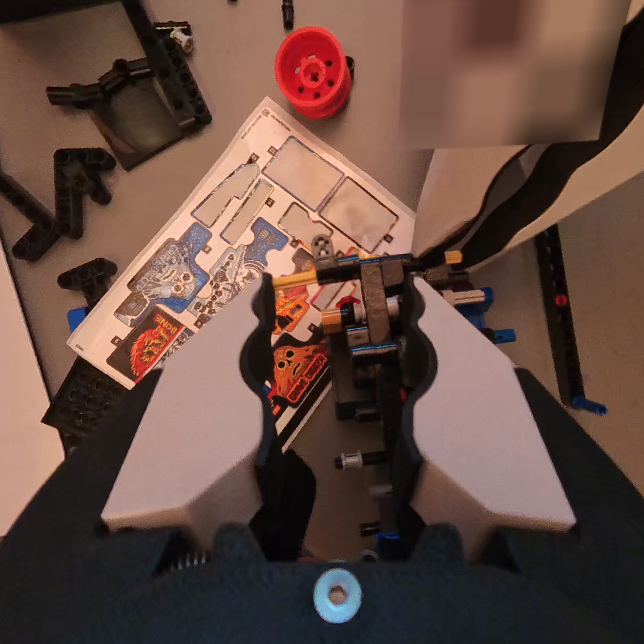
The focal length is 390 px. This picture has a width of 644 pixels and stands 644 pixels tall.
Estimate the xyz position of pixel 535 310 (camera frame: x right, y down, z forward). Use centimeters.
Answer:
(10.4, -0.6, 18.6)

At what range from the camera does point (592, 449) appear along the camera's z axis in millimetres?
70

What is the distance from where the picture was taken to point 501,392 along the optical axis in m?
0.083

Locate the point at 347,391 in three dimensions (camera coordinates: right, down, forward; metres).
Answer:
(0.011, 0.028, 0.159)

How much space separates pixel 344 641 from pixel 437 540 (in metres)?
0.019

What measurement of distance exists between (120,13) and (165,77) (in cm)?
3.9

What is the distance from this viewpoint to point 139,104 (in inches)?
7.39

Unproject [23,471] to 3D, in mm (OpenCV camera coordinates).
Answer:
(-132, 67, 182)

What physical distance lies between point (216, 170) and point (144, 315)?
0.075 meters

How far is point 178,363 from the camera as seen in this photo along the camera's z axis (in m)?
0.095

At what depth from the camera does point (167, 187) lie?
0.189 metres

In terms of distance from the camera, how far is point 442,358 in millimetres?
93

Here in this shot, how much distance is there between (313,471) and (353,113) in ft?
0.564

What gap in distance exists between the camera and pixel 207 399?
0.084m

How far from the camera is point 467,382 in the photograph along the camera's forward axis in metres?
0.086

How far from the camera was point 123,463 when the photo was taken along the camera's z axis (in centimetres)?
7.2

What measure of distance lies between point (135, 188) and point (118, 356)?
79 millimetres
